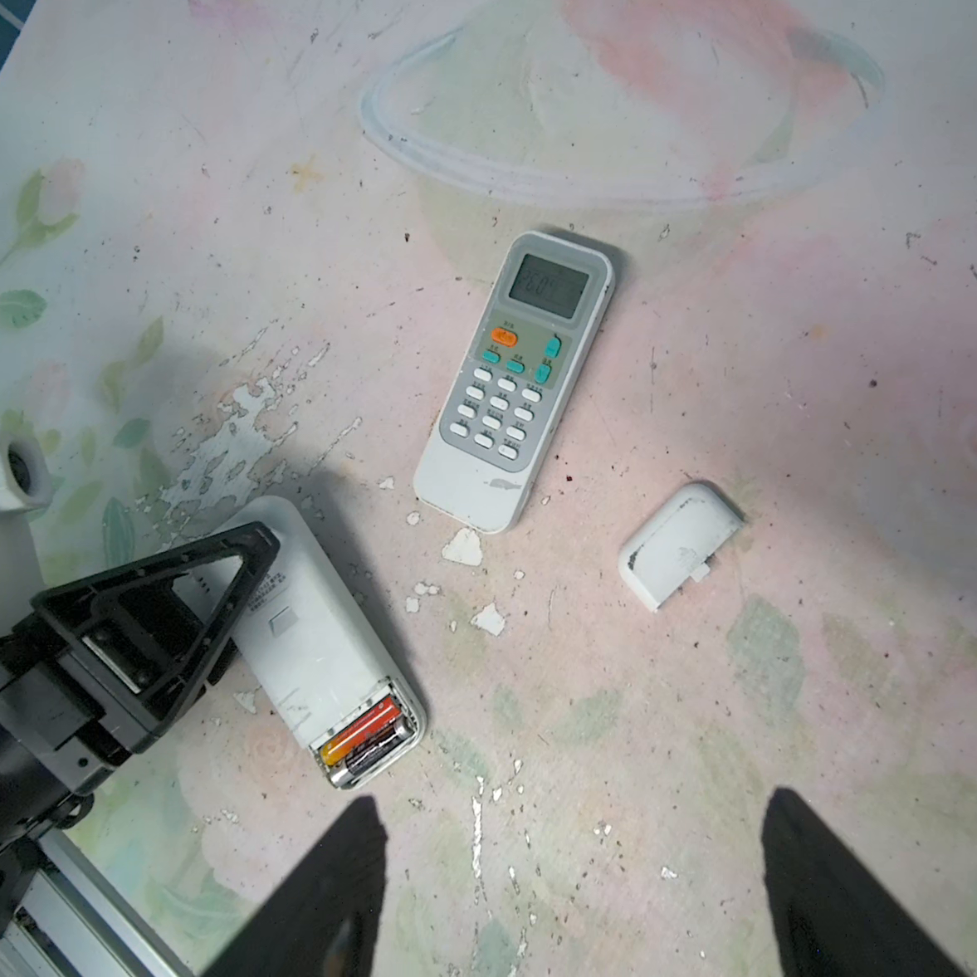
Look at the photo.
**Question:** Side offset from my fingertips to the white remote control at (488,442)? I need it in centimeters. No need to be exact.
**Answer:** 3 centimeters left.

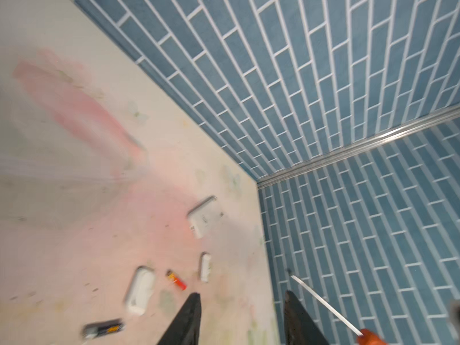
**Question:** Side offset from my fingertips to the orange battery? I need it in centimeters. No need to be exact.
**Answer:** 11 centimeters left.

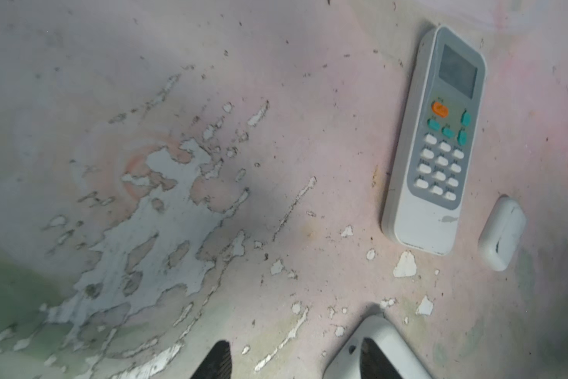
**Question:** Side offset from my fingertips to the face-up remote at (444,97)? I need it in centimeters. No need to be exact.
**Answer:** 10 centimeters right.

